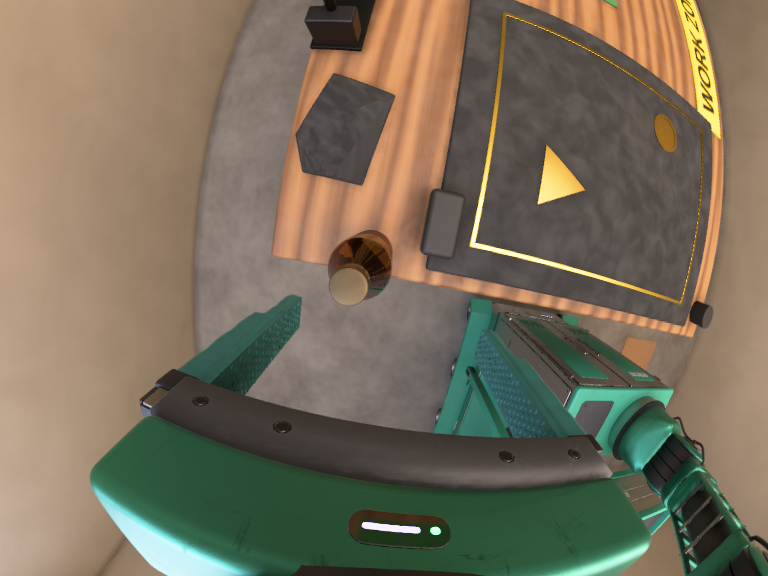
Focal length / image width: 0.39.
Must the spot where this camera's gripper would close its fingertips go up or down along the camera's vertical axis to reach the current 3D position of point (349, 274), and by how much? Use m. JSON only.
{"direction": "up", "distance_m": 0.039}

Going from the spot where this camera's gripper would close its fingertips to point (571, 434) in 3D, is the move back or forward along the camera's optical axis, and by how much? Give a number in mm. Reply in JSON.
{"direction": "back", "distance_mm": 117}

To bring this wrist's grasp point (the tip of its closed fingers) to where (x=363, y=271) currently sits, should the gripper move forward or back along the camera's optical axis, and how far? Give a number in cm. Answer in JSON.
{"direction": "forward", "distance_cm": 3.3}

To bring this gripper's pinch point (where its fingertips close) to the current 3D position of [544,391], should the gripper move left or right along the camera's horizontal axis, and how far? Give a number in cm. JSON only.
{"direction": "right", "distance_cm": 7.3}

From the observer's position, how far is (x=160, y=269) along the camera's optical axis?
3.265 feet

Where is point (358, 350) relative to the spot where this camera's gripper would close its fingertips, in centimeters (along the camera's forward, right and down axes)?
(111.8, -12.0, 25.4)

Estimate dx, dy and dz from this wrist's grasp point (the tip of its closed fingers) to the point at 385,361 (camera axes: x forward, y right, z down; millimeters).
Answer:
(1127, 2, 307)

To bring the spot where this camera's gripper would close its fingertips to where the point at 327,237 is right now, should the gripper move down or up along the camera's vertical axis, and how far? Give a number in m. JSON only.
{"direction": "up", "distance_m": 0.109}

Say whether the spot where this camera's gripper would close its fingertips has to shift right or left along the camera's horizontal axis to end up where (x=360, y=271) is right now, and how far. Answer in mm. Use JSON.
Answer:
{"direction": "left", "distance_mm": 23}

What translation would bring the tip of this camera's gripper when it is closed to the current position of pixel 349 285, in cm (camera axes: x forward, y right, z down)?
(2.6, -3.1, -3.1)

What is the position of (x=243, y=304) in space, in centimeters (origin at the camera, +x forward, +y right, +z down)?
(129.1, -66.0, 7.8)

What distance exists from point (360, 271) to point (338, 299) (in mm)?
29

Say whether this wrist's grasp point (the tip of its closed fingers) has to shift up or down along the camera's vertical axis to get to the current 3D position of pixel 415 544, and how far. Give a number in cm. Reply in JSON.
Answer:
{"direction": "down", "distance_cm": 1.6}

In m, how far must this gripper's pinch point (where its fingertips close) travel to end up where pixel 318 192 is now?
0.32

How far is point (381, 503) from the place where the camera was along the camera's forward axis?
48 millimetres

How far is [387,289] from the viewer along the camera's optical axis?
1.25 meters

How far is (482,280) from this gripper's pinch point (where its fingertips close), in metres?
0.30

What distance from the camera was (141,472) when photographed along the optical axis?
0.04 metres

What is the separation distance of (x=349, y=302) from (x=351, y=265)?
0.03 m

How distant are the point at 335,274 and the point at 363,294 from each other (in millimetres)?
27
